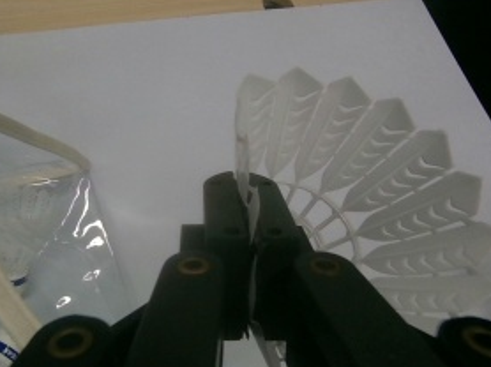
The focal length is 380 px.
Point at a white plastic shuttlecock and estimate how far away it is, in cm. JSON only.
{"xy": [380, 196], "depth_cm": 16.2}
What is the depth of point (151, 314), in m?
0.060
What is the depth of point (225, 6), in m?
0.479
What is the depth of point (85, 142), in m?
0.350
